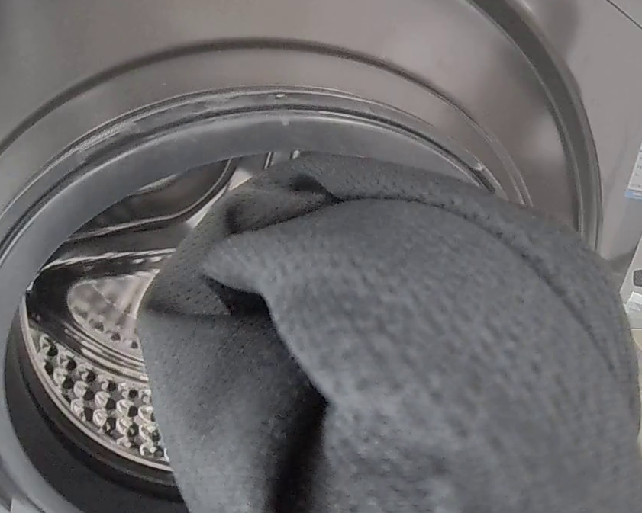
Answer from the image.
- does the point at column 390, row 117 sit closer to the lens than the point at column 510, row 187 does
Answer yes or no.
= Yes.
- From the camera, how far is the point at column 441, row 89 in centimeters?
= 16.0
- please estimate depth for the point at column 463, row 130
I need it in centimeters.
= 17.3
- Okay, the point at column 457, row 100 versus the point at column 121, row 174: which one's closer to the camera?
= point at column 121, row 174
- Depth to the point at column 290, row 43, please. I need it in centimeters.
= 13.5
